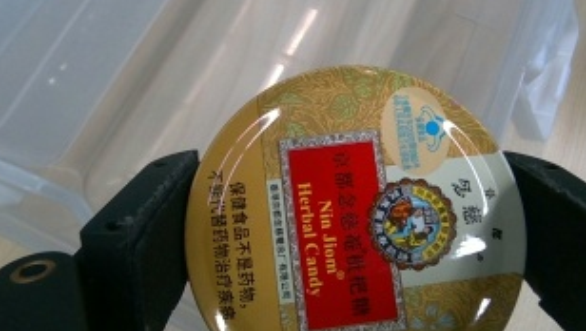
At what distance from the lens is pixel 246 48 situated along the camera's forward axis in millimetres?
267

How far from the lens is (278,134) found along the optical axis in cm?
8.3

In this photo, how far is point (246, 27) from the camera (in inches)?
10.68

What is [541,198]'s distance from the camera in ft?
0.267

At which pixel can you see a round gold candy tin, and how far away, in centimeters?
(356, 227), 8.1 centimeters

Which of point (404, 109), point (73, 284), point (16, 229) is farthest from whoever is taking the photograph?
point (16, 229)

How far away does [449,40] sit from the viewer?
0.263 m

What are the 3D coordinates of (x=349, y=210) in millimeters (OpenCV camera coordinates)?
(11, 9, 81)

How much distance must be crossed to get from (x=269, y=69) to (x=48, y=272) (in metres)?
0.213

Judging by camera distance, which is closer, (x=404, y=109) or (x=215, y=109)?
(x=404, y=109)

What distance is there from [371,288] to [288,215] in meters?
0.021

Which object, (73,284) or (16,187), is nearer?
(73,284)

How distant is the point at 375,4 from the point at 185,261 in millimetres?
239

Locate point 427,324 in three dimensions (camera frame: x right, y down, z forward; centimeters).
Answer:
(2.6, 3.0, 7.9)

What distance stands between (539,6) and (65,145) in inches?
10.11

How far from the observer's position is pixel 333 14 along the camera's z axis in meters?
0.271

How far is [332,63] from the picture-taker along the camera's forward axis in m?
0.261

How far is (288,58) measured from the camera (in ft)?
0.864
